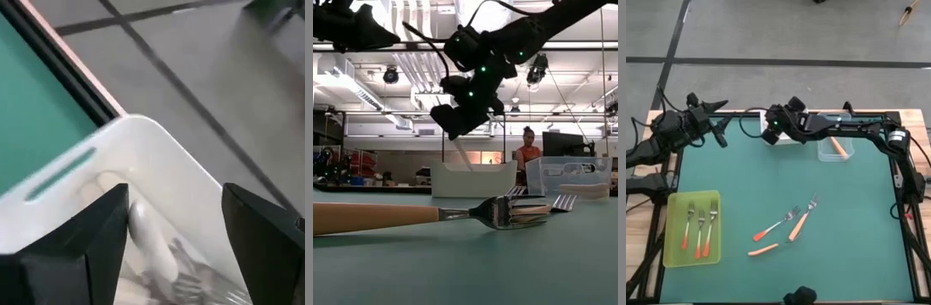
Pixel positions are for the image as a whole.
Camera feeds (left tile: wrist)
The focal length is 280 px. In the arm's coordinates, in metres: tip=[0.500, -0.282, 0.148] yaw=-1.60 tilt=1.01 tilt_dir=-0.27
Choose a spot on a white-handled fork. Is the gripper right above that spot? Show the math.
White-handled fork: pixel (145, 241)
Going straight down, the gripper lands at: (107, 267)
Error right in the picture ≈ -0.013 m (measured in the arm's xy plane; from this camera angle, the point appears right of the landing spot)
Error up in the picture ≈ -0.018 m (measured in the arm's xy plane; from this camera angle, the point appears above the landing spot)
Picture right, in the arm's axes = (cos(yaw), sin(yaw)) = (cos(-1.60), sin(-1.60)) = (-0.029, -1.000)
Picture up, in the arm's axes = (-sin(yaw), cos(yaw)) = (1.000, -0.029)
Move = error right × picture right + error up × picture up = -0.013 × (-0.029, -1.000) + (-0.018) × (1.000, -0.029) = (-0.018, 0.014) m
Goal = tip + move = (0.500, -0.282) + (-0.018, 0.014) = (0.482, -0.268) m
Distance to move = √((-0.018)² + 0.014²) = 0.023 m
Lined up (within 0.02 m)? 0.023 ≥ 0.02, so no
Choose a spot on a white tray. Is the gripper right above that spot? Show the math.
White tray: pixel (140, 161)
Going straight down, the gripper lands at: (107, 267)
Error right in the picture ≈ 0.010 m
Error up in the picture ≈ 0.074 m
Picture right, in the arm's axes = (cos(yaw), sin(yaw)) = (cos(-1.60), sin(-1.60)) = (-0.029, -1.000)
Picture up, in the arm's axes = (-sin(yaw), cos(yaw)) = (1.000, -0.029)
Move = error right × picture right + error up × picture up = 0.010 × (-0.029, -1.000) + 0.074 × (1.000, -0.029) = (0.074, -0.012) m
Goal = tip + move = (0.500, -0.282) + (0.074, -0.012) = (0.574, -0.294) m
Distance to move = √(0.074² + (-0.012)²) = 0.075 m
Lined up (within 0.02 m)? 0.075 ≥ 0.02, so no
